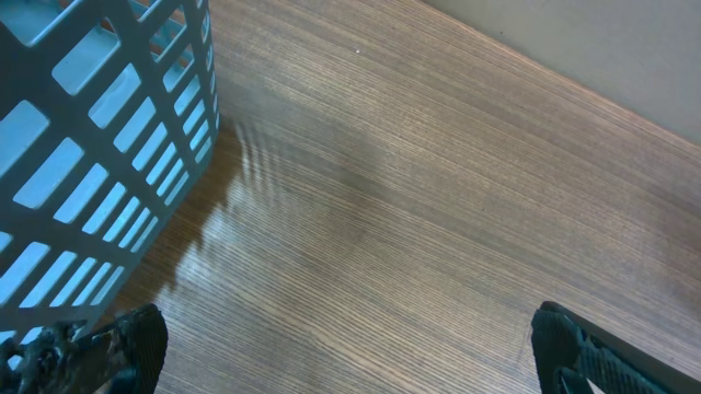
Operator: Camera distance of the surface at <516, 352>? (in centimetres) Just the number.
Robot: 29.4
Operator: What is the depth value of the surface at <397, 68>? (in centimetres) Just the number.
Robot: 37.9
Operator: what depth is the surface at <94, 130> at
(in centimetres) Just the number.
Robot: 13.7
